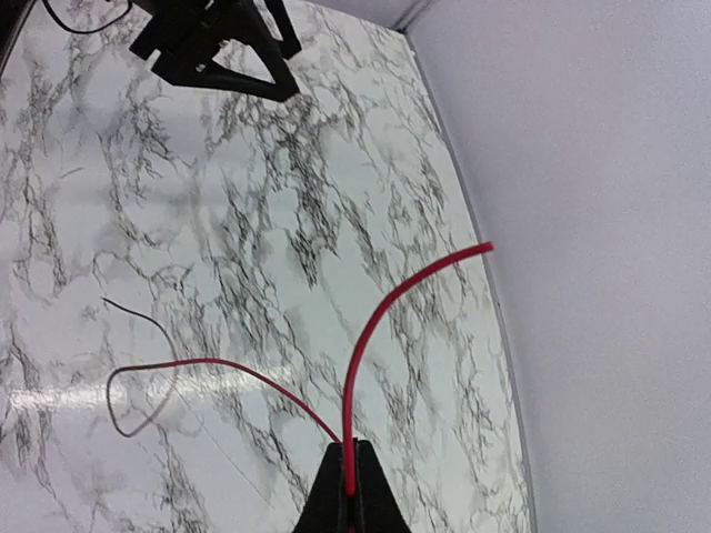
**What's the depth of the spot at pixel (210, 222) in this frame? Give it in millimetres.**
388

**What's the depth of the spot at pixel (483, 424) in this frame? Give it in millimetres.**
499

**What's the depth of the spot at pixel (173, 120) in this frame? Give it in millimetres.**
400

